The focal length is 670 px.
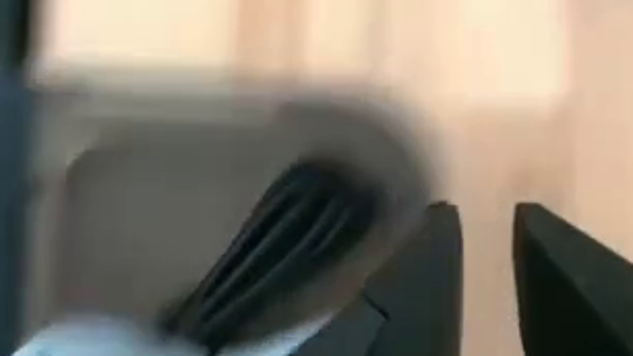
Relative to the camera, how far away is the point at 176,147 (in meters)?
0.23

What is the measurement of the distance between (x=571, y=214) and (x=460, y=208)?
0.04m

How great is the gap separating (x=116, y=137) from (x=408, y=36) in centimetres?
10.3

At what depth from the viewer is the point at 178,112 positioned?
229 mm

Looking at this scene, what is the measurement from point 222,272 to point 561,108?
0.395 ft

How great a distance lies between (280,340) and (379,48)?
99mm

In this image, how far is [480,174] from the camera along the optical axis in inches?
8.37

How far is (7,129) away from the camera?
0.24 metres

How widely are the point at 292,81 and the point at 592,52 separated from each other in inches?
3.97

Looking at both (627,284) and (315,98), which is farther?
(315,98)

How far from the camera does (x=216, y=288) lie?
21.5cm

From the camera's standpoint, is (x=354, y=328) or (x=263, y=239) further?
(x=263, y=239)

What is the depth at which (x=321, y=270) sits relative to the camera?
0.21m

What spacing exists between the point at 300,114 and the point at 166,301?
7.4 centimetres

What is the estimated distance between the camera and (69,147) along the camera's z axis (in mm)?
235

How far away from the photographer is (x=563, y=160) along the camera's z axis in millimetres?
209

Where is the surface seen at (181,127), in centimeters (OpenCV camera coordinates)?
(-4.4, -1.7, 23.0)

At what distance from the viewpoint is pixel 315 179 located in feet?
0.70

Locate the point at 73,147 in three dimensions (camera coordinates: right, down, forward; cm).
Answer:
(-7.9, -1.1, 23.6)

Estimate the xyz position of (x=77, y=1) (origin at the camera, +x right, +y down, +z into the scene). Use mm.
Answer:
(-80, -61, 237)

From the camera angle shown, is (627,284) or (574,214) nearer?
(627,284)
